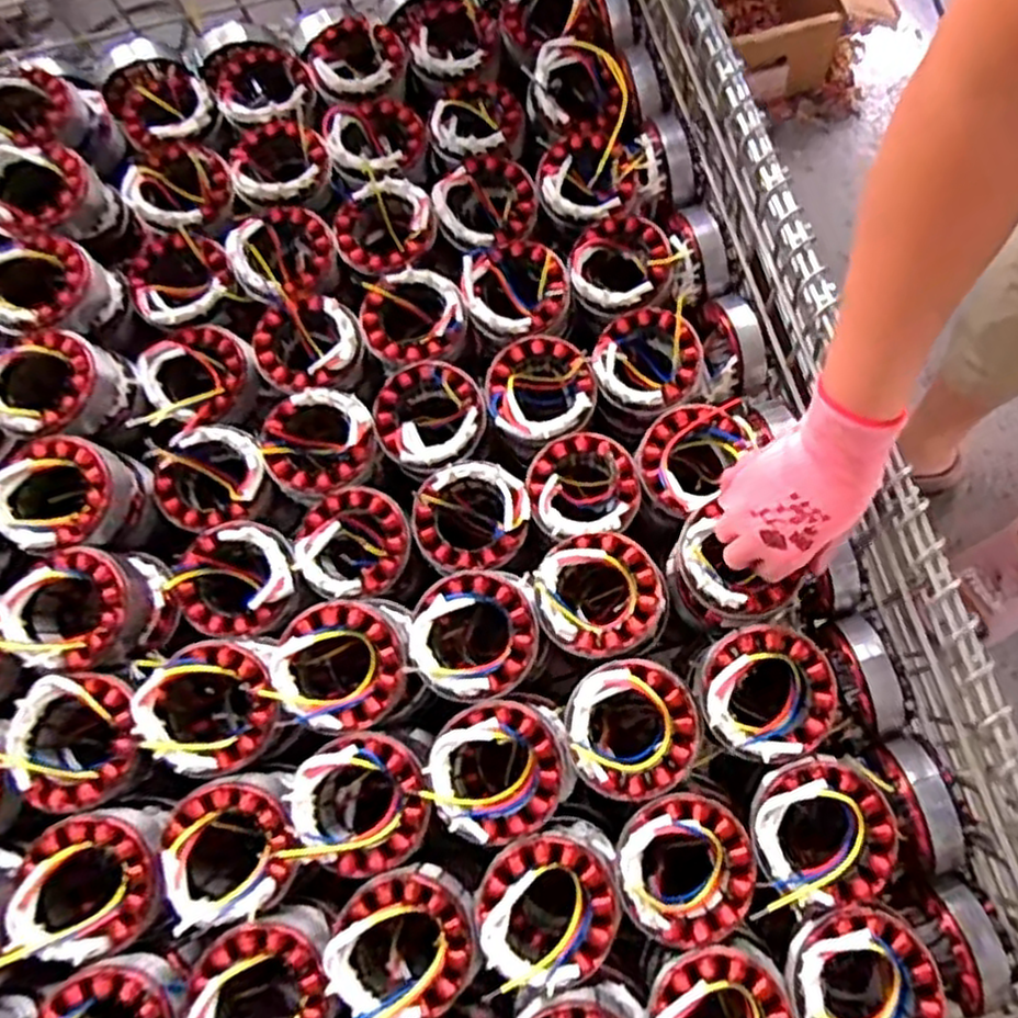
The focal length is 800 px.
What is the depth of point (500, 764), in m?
0.502
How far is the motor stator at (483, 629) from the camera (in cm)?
55.8
